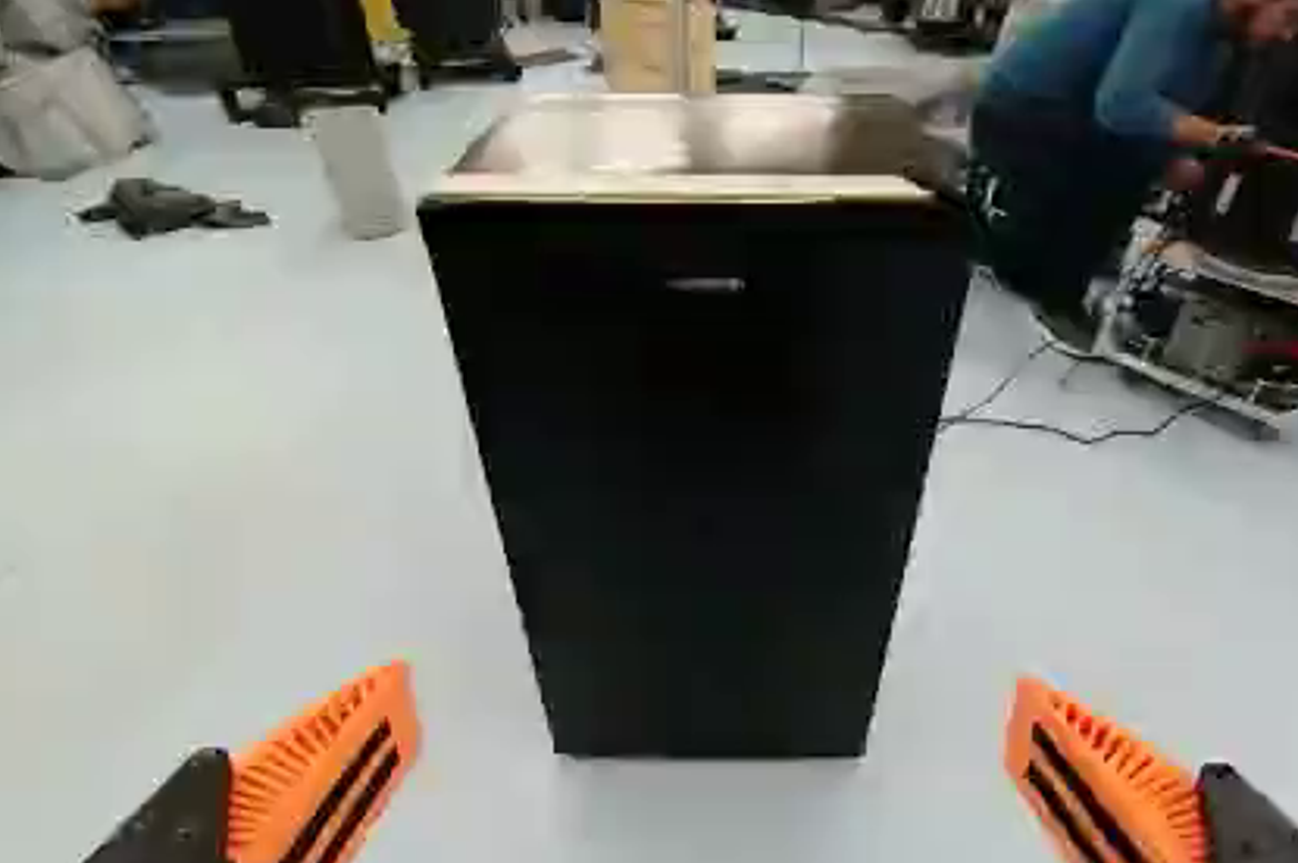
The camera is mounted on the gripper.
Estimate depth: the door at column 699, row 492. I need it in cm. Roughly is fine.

75 centimetres.

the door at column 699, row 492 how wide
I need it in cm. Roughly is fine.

43 centimetres.

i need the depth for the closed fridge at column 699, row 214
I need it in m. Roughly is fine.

0.58 metres.

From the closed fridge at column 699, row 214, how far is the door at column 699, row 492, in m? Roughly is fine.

0.27 metres.

